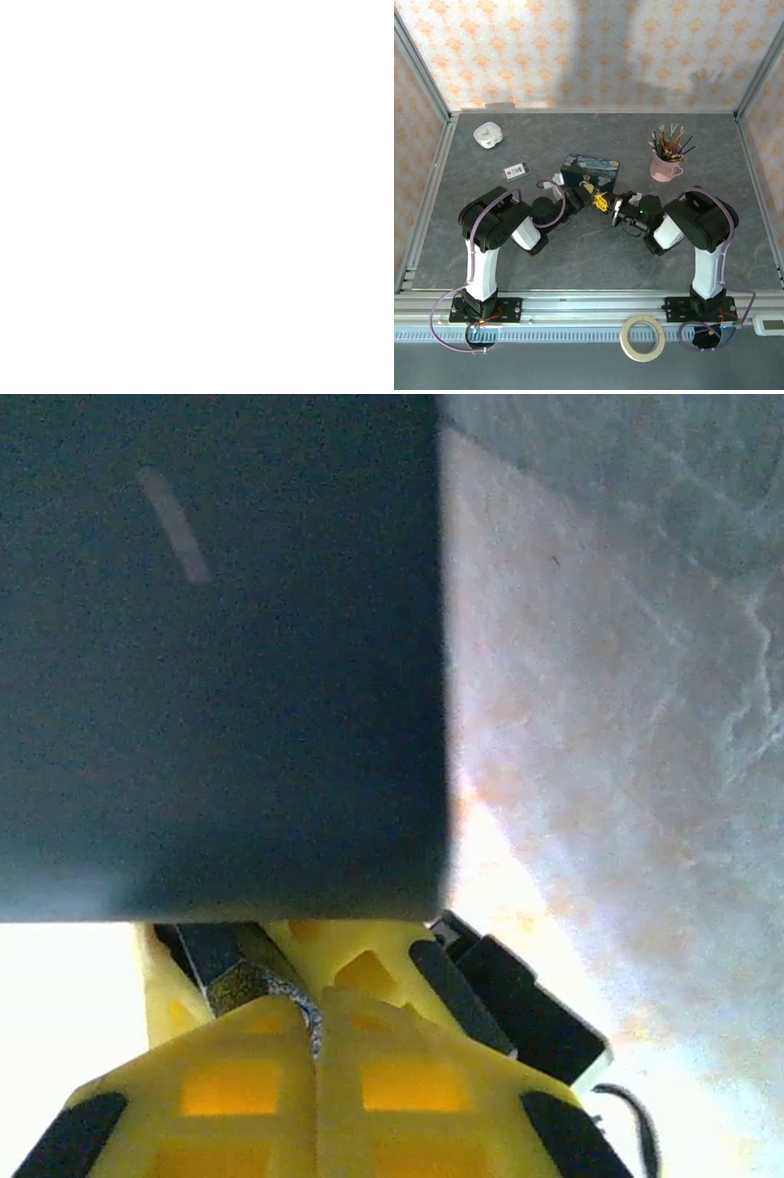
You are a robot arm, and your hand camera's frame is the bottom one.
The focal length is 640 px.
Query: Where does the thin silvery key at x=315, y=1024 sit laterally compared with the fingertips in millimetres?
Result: Left: 1 mm
